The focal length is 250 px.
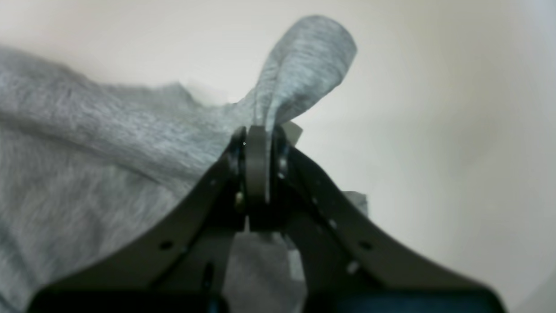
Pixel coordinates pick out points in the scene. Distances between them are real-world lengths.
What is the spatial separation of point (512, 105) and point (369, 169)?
16.0 cm

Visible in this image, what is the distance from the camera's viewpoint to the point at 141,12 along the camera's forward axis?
7.90 inches

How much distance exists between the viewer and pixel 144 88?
0.193 m

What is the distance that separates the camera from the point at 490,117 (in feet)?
0.745

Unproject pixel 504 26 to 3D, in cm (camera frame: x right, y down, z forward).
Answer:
(22.6, -13.0, 24.1)

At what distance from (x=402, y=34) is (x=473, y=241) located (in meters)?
0.196

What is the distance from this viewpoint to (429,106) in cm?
22.1

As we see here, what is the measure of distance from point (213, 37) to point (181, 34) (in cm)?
2.5

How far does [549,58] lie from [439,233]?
0.711ft

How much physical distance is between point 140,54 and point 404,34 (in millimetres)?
230

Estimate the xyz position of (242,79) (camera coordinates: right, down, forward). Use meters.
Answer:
(-0.029, -0.063, 0.204)

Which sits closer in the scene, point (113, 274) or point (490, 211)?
point (113, 274)

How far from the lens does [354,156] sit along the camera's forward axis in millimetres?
208

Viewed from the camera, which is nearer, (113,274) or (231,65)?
(113,274)

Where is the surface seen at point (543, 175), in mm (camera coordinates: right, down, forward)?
(251, 18, 226)

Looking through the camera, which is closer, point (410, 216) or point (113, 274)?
point (113, 274)

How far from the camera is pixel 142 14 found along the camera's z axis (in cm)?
20.1

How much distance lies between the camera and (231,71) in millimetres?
204

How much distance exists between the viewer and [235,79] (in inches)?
8.02

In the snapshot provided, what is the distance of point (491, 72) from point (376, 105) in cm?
12.5

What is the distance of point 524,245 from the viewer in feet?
0.710
